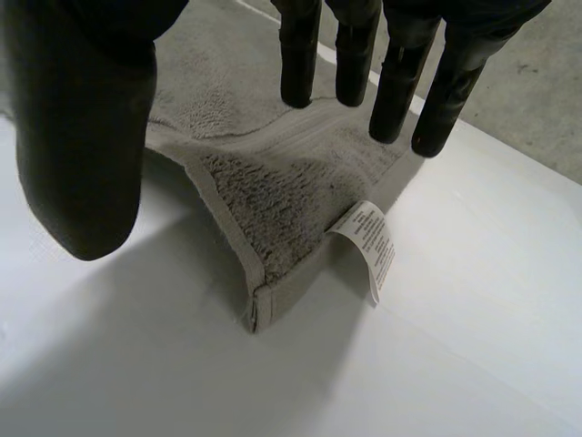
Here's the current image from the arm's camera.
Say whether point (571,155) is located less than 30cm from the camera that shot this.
no
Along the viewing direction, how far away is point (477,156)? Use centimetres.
50.5cm
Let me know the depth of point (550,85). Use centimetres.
53.7cm
